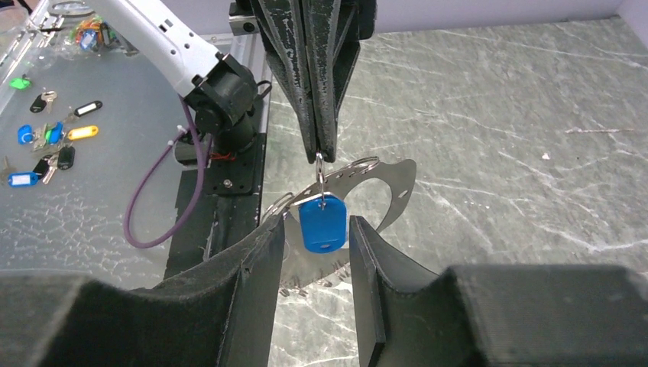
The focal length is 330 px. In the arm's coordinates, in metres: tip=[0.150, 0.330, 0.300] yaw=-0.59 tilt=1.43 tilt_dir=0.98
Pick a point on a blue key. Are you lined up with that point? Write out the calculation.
Blue key: at (325, 222)
Going straight down, the gripper lands at: (317, 223)
Error right in the picture ≈ 0.003 m
Error up in the picture ≈ -0.001 m
Picture right, in the arm's axes = (cos(yaw), sin(yaw)) = (cos(-0.59), sin(-0.59)) = (0.831, -0.556)
Picture up, in the arm's axes = (-sin(yaw), cos(yaw)) = (0.556, 0.831)
Move = error right × picture right + error up × picture up = 0.003 × (0.831, -0.556) + (-0.001) × (0.556, 0.831) = (0.002, -0.002) m
New position = tip + move = (0.150, 0.330) + (0.002, -0.002) = (0.152, 0.328) m
Distance to move = √(0.002² + (-0.002)²) = 0.003 m
Lined up (within 0.02 m)? 0.003 < 0.02, so yes
